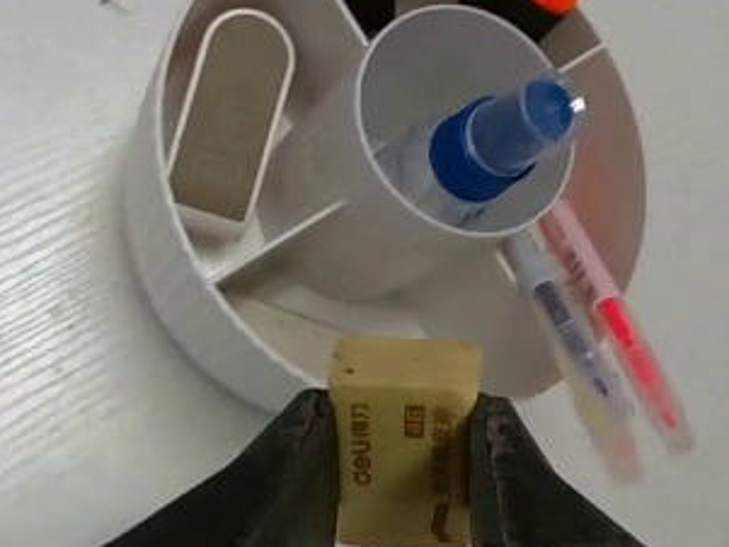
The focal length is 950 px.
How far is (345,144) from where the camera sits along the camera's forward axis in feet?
0.782

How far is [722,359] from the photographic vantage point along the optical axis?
40.5cm

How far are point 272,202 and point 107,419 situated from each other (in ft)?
0.294

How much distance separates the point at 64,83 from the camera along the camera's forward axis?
1.078 feet

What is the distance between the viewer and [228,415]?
325 mm

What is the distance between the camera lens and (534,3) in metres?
0.281

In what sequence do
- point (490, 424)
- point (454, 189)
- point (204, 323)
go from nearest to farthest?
point (490, 424) < point (454, 189) < point (204, 323)

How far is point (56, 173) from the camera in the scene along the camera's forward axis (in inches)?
12.66

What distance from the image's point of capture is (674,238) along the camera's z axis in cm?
40.8

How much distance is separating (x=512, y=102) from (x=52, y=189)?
177 millimetres

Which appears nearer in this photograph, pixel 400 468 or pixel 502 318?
pixel 400 468

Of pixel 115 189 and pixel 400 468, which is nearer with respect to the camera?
pixel 400 468

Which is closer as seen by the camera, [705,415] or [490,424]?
[490,424]

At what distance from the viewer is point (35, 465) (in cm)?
30.1

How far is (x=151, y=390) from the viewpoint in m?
0.318

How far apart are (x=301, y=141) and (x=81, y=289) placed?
96 millimetres

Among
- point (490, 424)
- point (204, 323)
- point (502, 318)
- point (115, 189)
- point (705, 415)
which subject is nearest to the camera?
point (490, 424)

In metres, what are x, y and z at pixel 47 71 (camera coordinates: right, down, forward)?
(-0.105, -0.067, 0.328)

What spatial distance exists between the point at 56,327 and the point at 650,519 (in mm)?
238

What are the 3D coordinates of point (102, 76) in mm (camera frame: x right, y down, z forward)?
(-88, -67, 333)

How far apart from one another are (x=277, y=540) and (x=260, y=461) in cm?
2.1

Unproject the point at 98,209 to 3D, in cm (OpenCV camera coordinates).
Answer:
(-8.8, -2.1, 32.4)

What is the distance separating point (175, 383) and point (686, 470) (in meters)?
0.213
